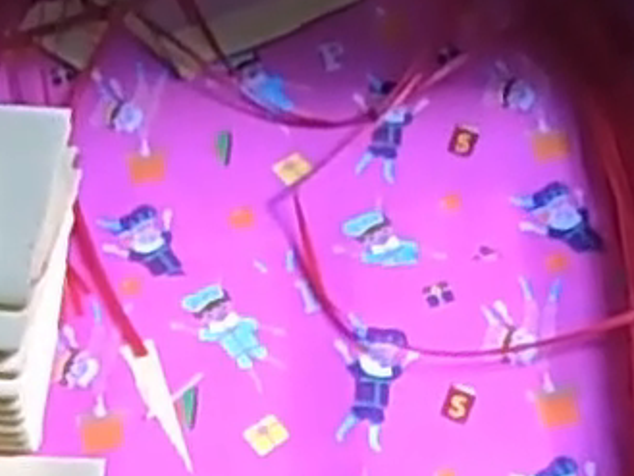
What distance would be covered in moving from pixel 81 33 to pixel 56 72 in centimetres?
3.4

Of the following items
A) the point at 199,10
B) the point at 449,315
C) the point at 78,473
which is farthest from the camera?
the point at 199,10

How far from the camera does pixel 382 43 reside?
32.97 inches

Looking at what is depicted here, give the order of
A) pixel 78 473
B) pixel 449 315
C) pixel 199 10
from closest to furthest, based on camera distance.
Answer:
pixel 78 473, pixel 449 315, pixel 199 10

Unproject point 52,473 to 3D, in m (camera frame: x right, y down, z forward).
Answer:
(-0.142, 0.127, 0.668)

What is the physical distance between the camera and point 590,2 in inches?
33.20

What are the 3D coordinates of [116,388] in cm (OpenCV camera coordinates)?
(-11.1, 8.4, 69.6)

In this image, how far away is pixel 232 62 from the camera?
0.823 metres

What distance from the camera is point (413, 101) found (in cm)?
81.3

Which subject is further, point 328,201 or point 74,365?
point 328,201

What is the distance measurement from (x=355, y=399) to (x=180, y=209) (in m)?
0.163

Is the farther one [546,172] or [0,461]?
[546,172]

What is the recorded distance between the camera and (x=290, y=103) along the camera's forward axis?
81.0 centimetres

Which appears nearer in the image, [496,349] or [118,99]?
[496,349]

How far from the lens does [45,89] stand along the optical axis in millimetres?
805

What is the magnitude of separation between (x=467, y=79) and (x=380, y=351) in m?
0.204

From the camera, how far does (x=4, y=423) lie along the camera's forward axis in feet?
2.107

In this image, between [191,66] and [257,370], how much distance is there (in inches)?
8.62

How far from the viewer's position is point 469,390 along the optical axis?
711 millimetres

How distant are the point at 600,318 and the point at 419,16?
242 millimetres

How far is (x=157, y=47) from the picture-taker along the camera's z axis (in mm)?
821

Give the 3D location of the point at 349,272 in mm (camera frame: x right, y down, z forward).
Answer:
(19, 20, 746)

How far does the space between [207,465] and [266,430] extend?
1.50 inches
